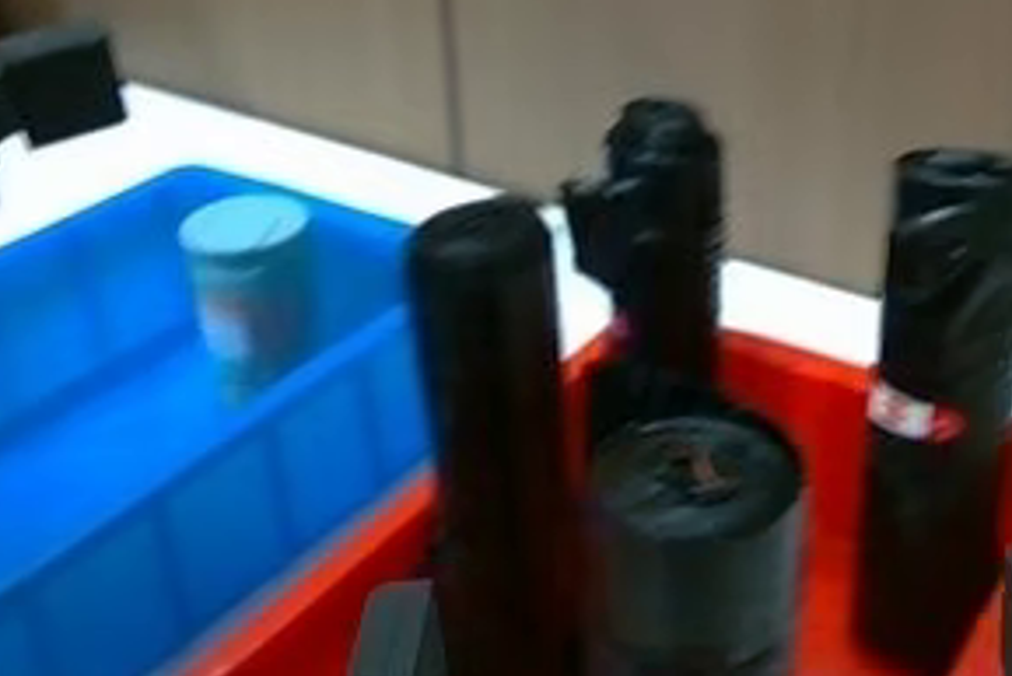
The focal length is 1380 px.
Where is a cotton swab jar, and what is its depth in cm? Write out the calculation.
Location: (239, 285)
Endpoints: (197, 305), (313, 279)
Span in pixels = sqrt((313 - 197)^2 + (305 - 279)^2) = 119 px
Real span: about 4.4 cm
Distance from the camera = focal length * real span / span in pixels = 1380 * 4.4 / 119 = 51.0 cm
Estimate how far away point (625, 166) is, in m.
0.434
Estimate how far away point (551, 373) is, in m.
0.372
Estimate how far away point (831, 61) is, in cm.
61.9
